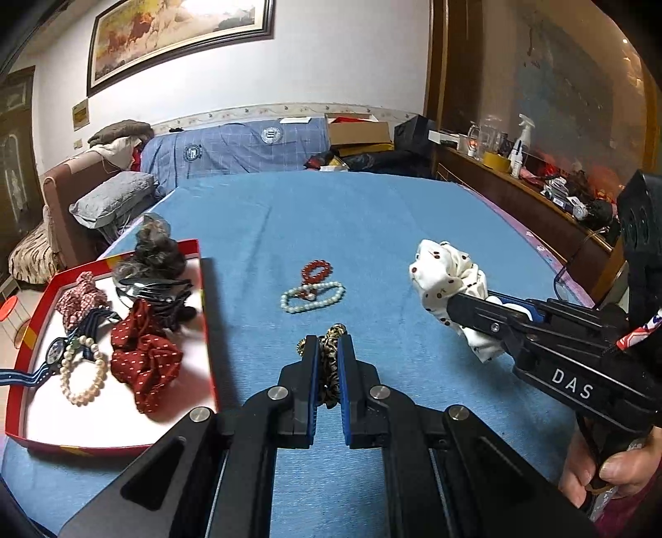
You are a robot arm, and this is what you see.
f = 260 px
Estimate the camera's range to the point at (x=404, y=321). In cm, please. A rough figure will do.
25
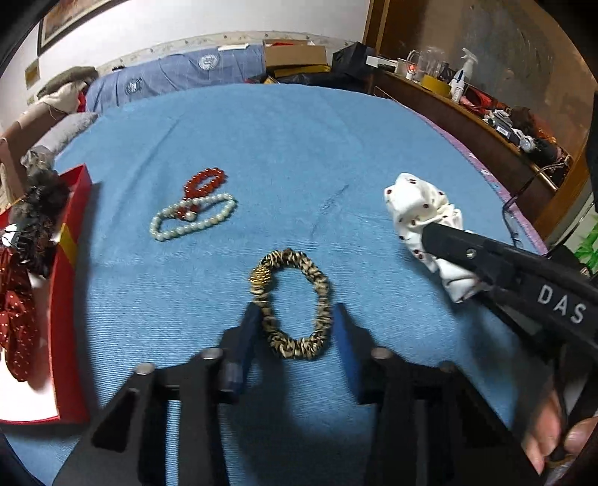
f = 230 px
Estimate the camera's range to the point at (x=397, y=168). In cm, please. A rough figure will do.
25
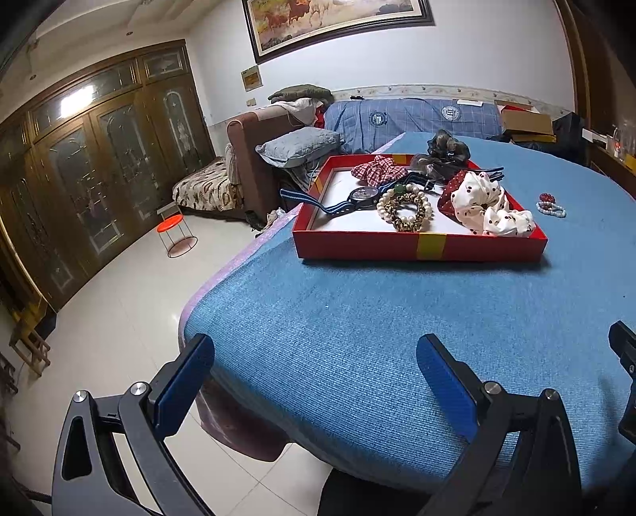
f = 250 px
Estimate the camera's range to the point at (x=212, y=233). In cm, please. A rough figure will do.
213
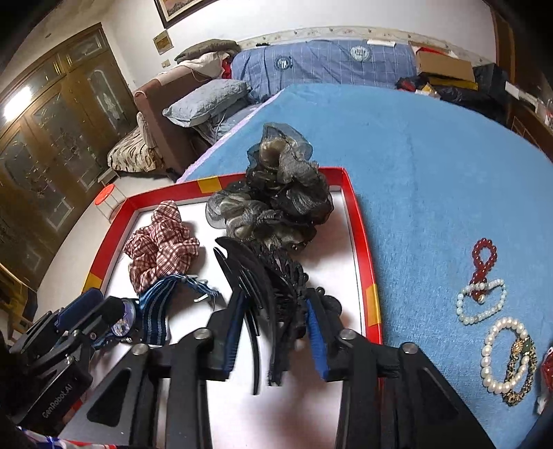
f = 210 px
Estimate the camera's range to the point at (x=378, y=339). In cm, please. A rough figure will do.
10
